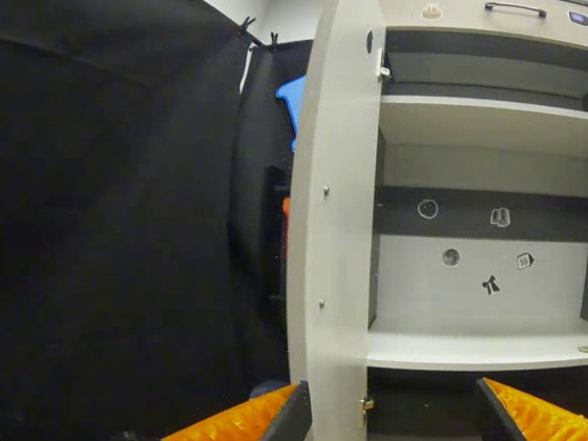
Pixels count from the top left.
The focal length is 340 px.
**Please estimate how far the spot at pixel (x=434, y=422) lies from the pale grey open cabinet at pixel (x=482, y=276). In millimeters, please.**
Just about 363mm.

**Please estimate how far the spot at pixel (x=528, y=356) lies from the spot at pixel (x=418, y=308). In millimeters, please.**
Just about 287mm.

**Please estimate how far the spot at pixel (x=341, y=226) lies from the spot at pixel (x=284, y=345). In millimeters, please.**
Just about 897mm.

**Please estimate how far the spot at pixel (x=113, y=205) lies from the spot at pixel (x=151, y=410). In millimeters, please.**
Just about 617mm.

